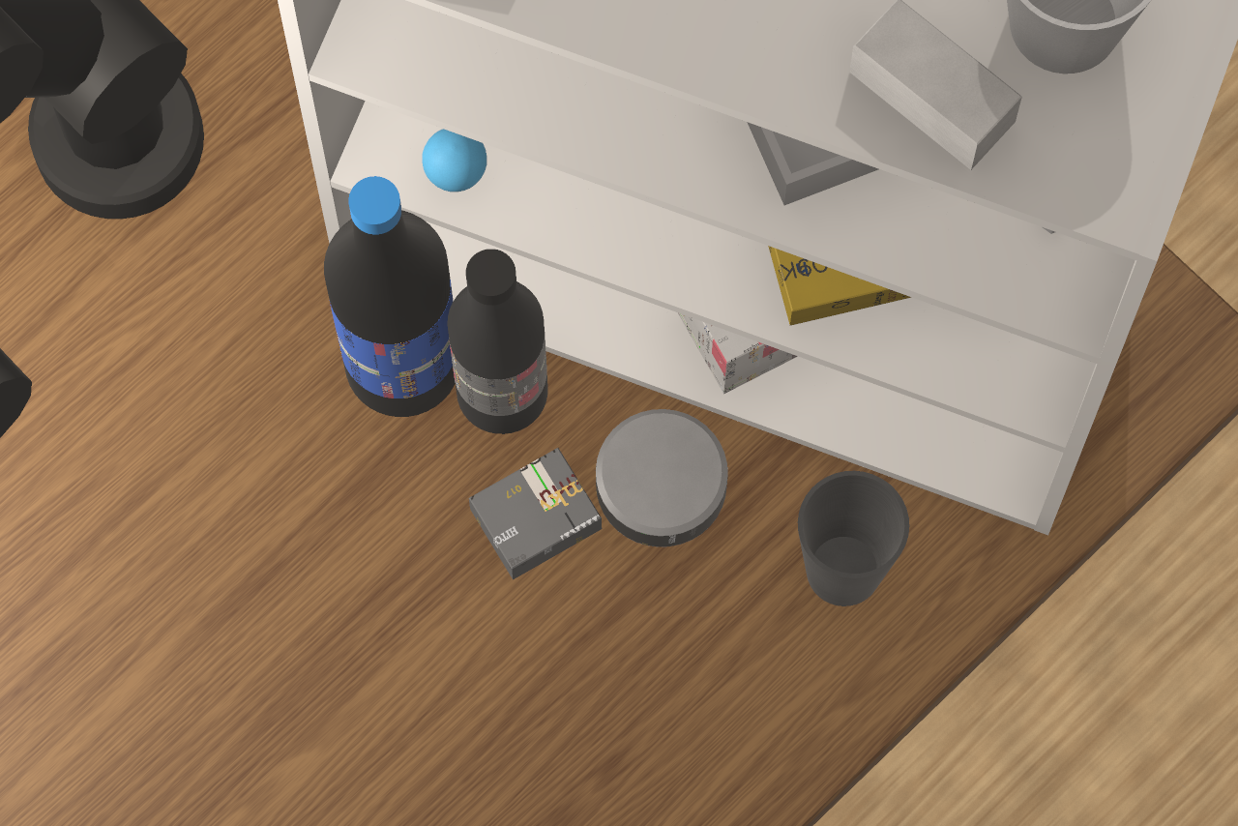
### Could you work out the distance between the bottle @ (497, 346) and the can @ (661, 478)?
A. 0.17 m
B. 0.09 m
A

### Estimate the camera's range to the spot at (686, 271).
A. 1.27 m
B. 0.37 m
C. 0.69 m
D. 2.33 m
D

### Let me know whether the box @ (934, 83) is farther from the camera than 4 m.
A. No
B. Yes
A

### Give the depth of the spot at (552, 533) relative to the camera.
A. 2.44 m
B. 4.79 m
C. 3.42 m
A

### Estimate the camera's range to the cup @ (851, 535).
A. 2.46 m
B. 5.26 m
A

### How far apart, point to point, are the cup @ (851, 535) and the box @ (934, 83)?
A. 0.56 m
B. 0.19 m
C. 0.28 m
D. 0.39 m
A

### i need the depth for the spot at (1040, 532)
A. 2.47 m
B. 3.99 m
A

